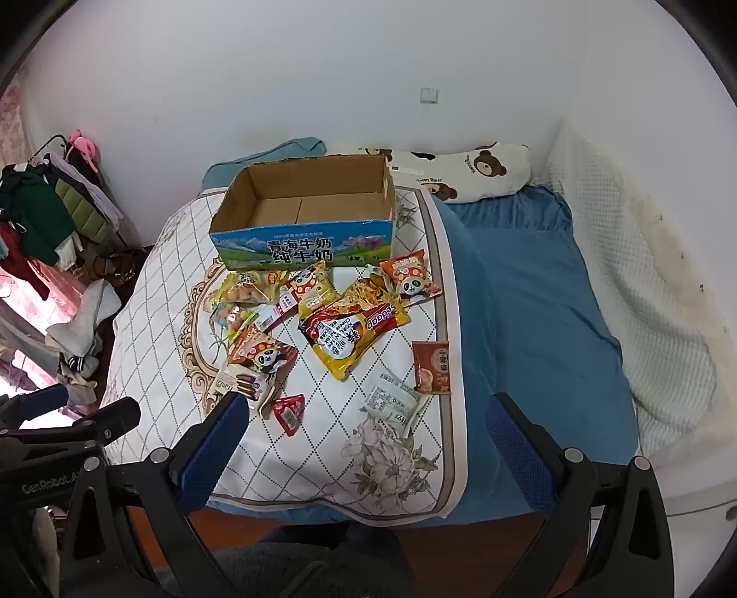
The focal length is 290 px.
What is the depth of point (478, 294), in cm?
52.7
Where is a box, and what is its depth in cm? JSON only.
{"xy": [288, 215], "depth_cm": 63.2}
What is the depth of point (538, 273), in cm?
93.3
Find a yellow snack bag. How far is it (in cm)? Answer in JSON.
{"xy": [344, 329], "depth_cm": 46.4}
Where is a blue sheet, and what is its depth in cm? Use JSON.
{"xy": [538, 341], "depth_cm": 80.4}
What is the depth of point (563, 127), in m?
0.932
